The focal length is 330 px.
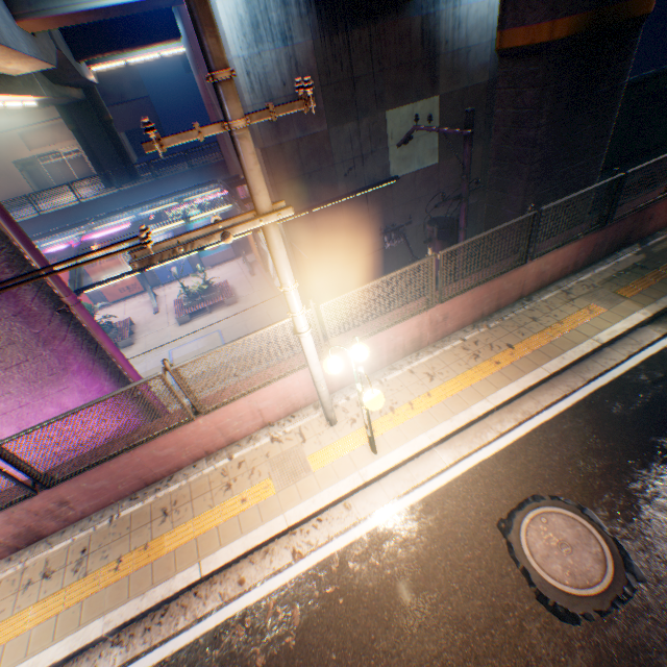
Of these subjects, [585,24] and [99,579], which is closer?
[99,579]

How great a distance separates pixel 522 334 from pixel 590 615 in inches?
192

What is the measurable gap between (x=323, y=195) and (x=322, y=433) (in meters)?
13.1

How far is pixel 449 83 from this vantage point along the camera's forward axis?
16.0 m

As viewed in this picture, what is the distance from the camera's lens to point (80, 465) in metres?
5.28

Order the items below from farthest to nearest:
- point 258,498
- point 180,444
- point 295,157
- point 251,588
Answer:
point 295,157, point 180,444, point 258,498, point 251,588

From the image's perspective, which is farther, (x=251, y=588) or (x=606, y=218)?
(x=606, y=218)

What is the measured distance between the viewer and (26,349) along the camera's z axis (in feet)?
18.5

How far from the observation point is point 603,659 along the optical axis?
369cm

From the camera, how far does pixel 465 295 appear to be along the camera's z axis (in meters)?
7.20

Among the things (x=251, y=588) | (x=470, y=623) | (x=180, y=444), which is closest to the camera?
(x=470, y=623)

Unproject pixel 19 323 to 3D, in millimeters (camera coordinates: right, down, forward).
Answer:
(-5094, -160, 5406)

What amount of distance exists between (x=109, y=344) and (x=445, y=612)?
7459 mm

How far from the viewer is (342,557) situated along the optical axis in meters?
4.92

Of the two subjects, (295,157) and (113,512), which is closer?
(113,512)

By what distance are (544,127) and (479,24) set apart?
39.1 feet

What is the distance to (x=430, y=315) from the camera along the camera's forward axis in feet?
23.1

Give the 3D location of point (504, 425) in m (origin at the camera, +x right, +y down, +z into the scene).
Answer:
(3.08, 1.66, 5.99)

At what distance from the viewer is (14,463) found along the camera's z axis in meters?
4.80

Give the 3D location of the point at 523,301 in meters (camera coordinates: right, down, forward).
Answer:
(4.62, -0.77, 8.09)

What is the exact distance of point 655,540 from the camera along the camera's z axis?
439cm

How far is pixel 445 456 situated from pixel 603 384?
3.40 meters

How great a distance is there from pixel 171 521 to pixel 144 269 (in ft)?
33.7
